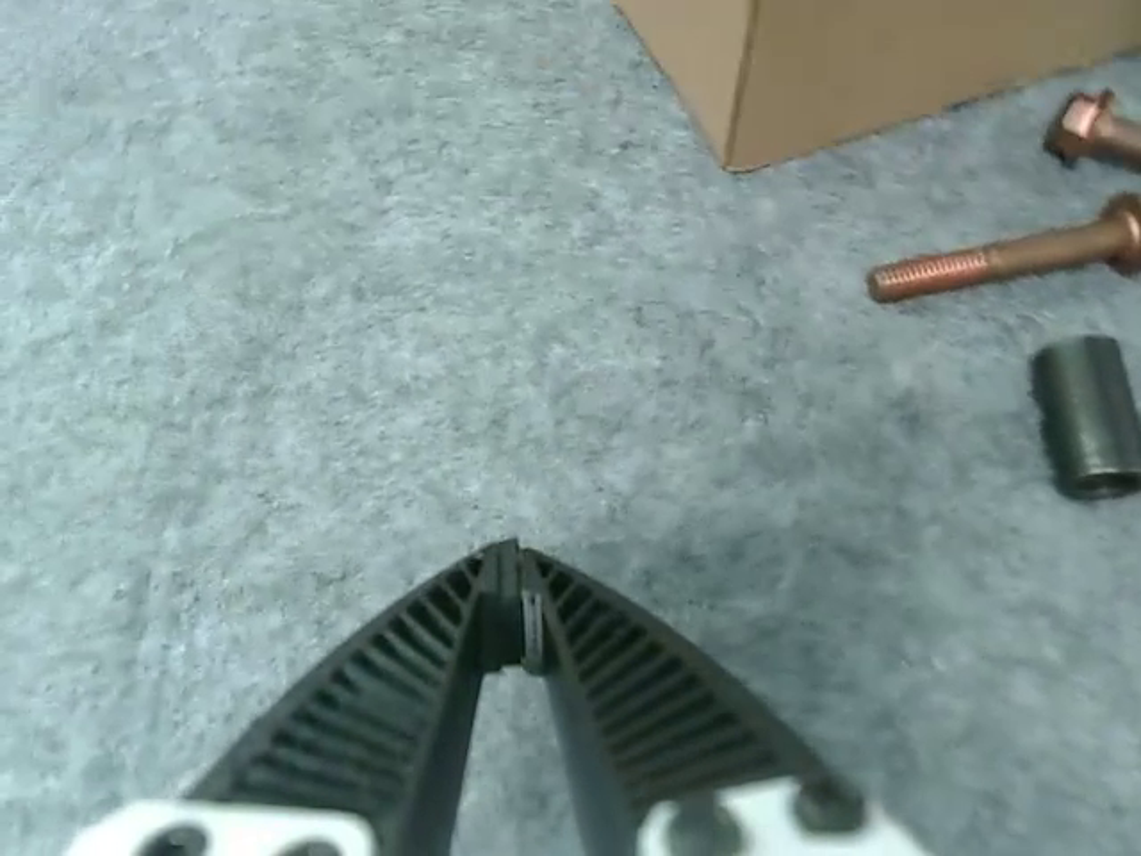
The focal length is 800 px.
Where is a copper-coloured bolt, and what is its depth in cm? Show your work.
Pixel: (1088, 129)
Opposite edges: (1092, 95), (1092, 156)
Size in the image = 156 - 95 = 61 px
Actual size ≈ 1.6 cm
Depth = focal length · actual size / size in the image = 800 · 1.6 / 61 = 21.0 cm
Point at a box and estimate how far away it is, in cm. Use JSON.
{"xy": [781, 79], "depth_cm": 20.7}
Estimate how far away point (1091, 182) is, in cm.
22.7
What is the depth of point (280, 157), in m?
0.239
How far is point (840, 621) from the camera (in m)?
0.173
